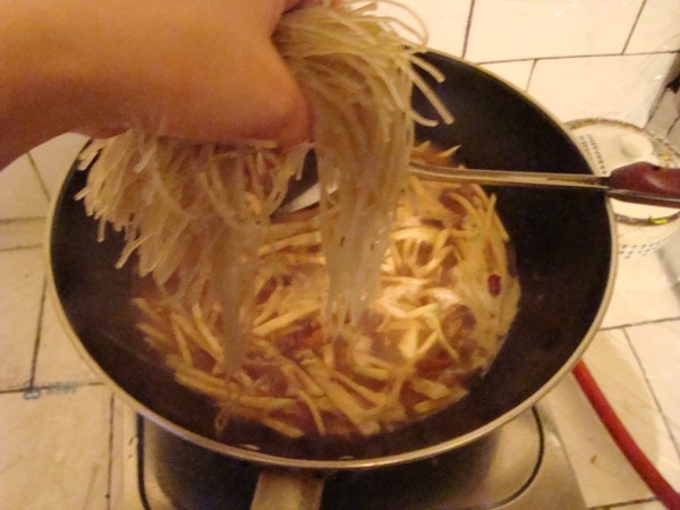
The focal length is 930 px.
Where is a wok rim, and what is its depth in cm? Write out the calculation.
Location: (345, 461)
Endpoints: (113, 389), (608, 303)
Size in the image = sqrt((608 - 113)**2 + (389 - 303)**2) = 502 px
Real size ~ 25.8 cm
Depth = focal length * real size / size in the image = 930 * 25.8 / 502 = 47.8 cm
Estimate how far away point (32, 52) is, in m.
0.375
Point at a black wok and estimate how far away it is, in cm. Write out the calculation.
Location: (526, 353)
Endpoints: (91, 362), (608, 235)
Size in the image = sqrt((608 - 91)**2 + (362 - 235)**2) = 532 px
Real size ~ 32.0 cm
Depth = focal length * real size / size in the image = 930 * 32.0 / 532 = 55.9 cm
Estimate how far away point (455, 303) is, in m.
0.604
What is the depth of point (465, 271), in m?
0.611
